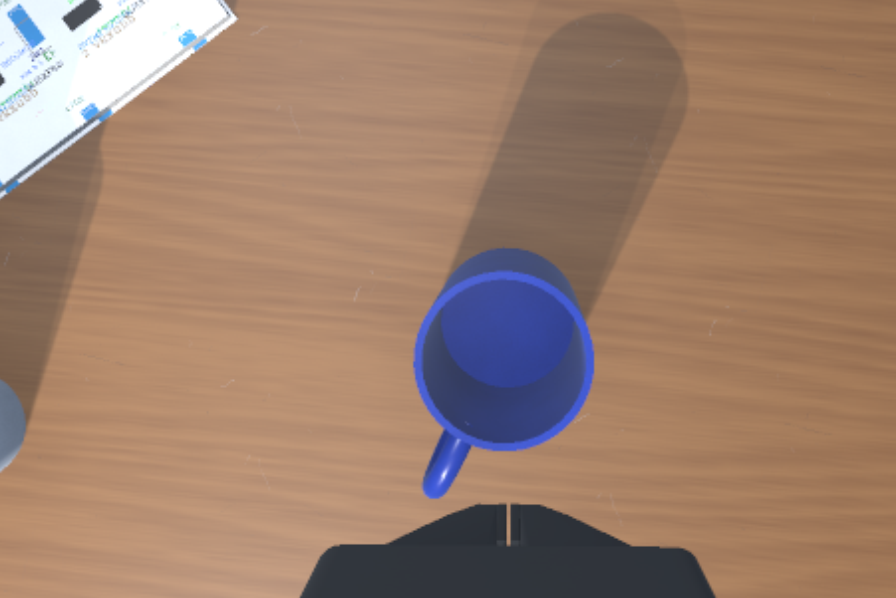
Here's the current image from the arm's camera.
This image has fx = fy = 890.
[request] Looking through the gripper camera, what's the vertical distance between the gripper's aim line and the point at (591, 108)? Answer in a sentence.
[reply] Viewed through the wrist-mounted camera, the point at (591, 108) is displaced vertically from the gripper's boresight by 9 cm up.
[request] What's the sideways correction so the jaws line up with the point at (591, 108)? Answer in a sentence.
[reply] The left-right offset of the point at (591, 108) with respect to the end effector is 4 cm right.
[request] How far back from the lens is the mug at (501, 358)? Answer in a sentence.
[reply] In camera coordinates, the mug at (501, 358) has a depth of 41 cm.
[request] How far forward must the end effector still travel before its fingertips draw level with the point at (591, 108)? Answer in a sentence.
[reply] Along the tool axis, the point at (591, 108) sits beyond the tool tip by 25 cm.
